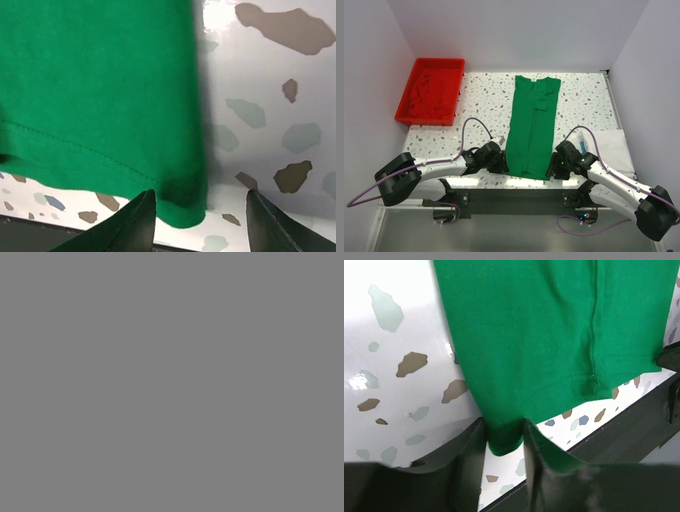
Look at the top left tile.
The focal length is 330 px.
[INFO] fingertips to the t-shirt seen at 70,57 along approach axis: 35 millimetres.
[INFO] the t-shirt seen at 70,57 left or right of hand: Left.
